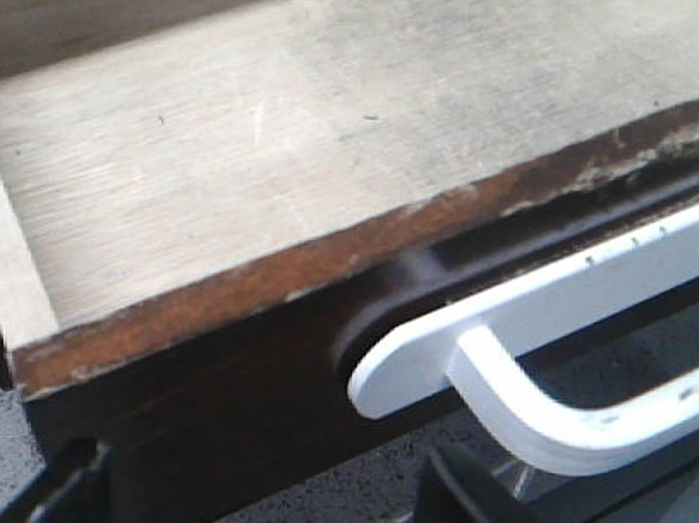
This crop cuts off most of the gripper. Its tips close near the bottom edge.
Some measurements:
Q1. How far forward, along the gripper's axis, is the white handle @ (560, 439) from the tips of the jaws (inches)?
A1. 1.1

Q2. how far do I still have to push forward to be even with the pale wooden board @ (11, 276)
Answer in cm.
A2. 4.5

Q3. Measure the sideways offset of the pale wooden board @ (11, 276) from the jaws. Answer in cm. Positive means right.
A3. -4.5

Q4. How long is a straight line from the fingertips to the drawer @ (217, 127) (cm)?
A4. 16.6

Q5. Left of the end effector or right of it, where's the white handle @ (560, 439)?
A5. right

